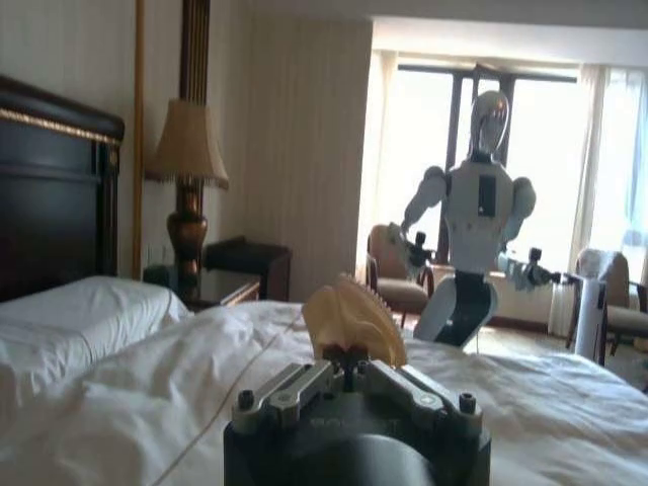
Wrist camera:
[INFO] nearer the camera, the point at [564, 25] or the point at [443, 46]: The point at [564, 25]
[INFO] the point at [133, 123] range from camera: 1.7 m
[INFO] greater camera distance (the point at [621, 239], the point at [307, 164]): The point at [621, 239]
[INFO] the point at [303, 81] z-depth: 3.2 m
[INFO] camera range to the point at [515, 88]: 4.1 m
